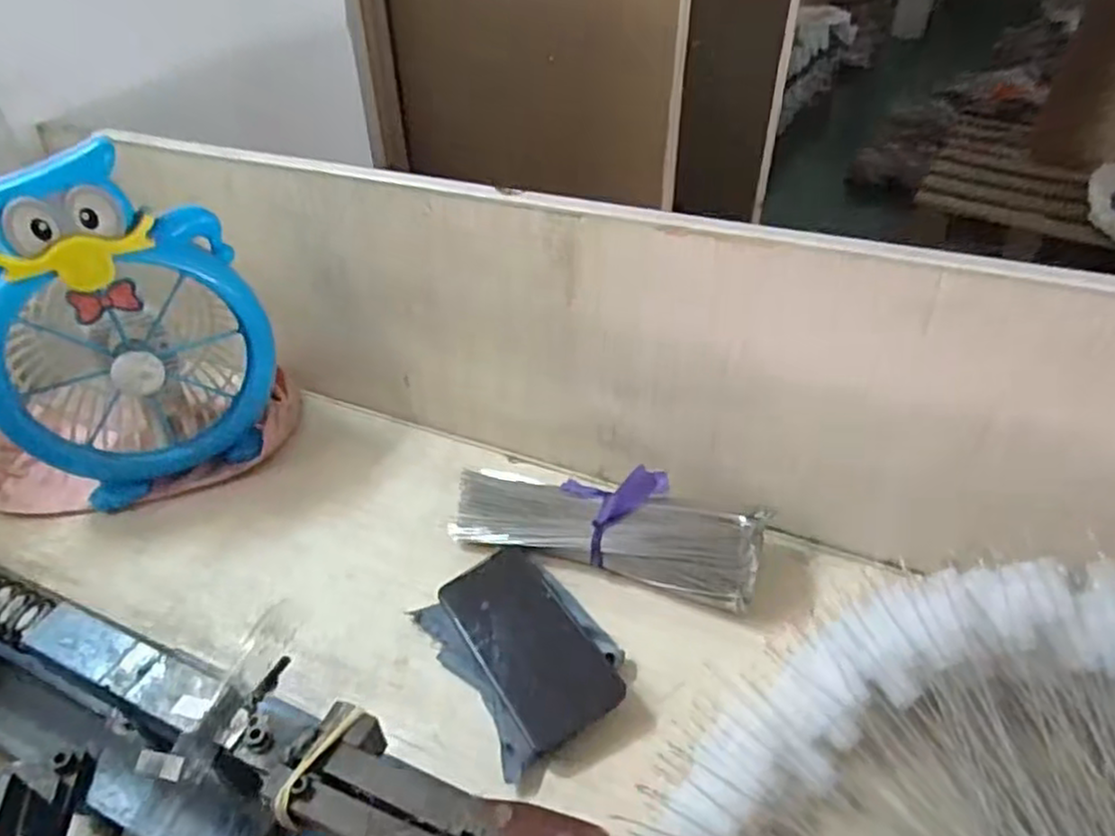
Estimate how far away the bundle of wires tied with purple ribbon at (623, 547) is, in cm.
59.6
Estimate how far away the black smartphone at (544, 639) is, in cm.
54.4
